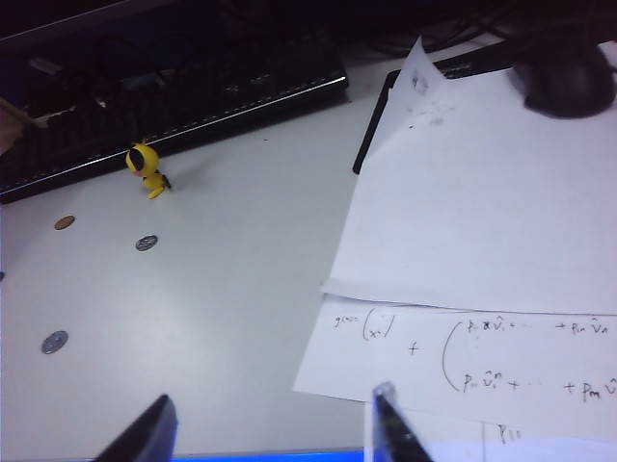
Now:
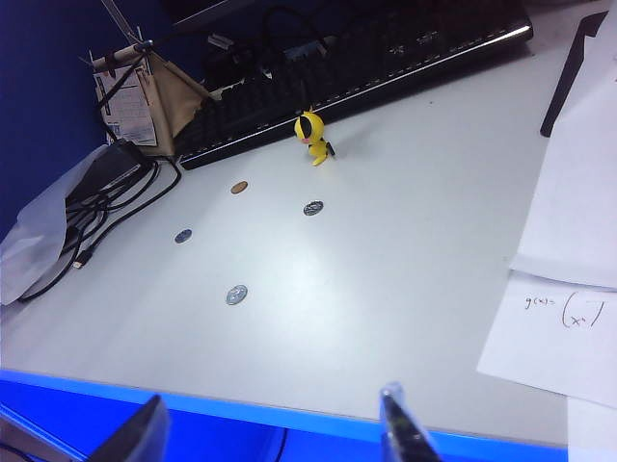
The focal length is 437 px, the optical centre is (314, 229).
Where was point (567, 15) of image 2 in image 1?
[377, 69]
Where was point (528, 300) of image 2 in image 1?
[338, 319]
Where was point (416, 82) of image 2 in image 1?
[250, 120]
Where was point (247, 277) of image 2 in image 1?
[68, 322]
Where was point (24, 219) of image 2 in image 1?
out of view
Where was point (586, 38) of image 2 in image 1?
[389, 90]
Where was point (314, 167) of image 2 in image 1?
[150, 200]
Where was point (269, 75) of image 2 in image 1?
[103, 104]
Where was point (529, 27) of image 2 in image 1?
[345, 78]
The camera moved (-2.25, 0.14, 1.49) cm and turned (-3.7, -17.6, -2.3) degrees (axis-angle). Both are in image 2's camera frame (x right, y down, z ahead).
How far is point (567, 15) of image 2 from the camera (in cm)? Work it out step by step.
Match in image 1: (377, 69)
Lens distortion: small
Corrected for the turn = (377, 69) rotated by (3.7, 17.6, 2.3) degrees = (538, 23)
Shift in x = 538 - 567 = -29 px
Pixels from centre = 538 - 314 = 224 px
Depth = (focal length * move right - pixels from centre * move ahead) / shift = (437 * (-2.25) - 224 * 1.49) / (-29) = (-983.25 - 333.76) / (-29) = -1317.01 / (-29) = 45.4 cm
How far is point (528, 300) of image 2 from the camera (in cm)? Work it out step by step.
Match in image 1: (338, 319)
Lens distortion: small
Corrected for the turn = (338, 319) rotated by (3.7, 17.6, 2.3) degrees = (475, 298)
Shift in x = 475 - 528 = -53 px
Pixels from centre = 475 - 314 = 161 px
Depth = (focal length * move right - pixels from centre * move ahead) / shift = (437 * (-2.25) - 161 * 1.49) / (-53) = (-983.25 - 239.89) / (-53) = -1223.14 / (-53) = 23.1 cm
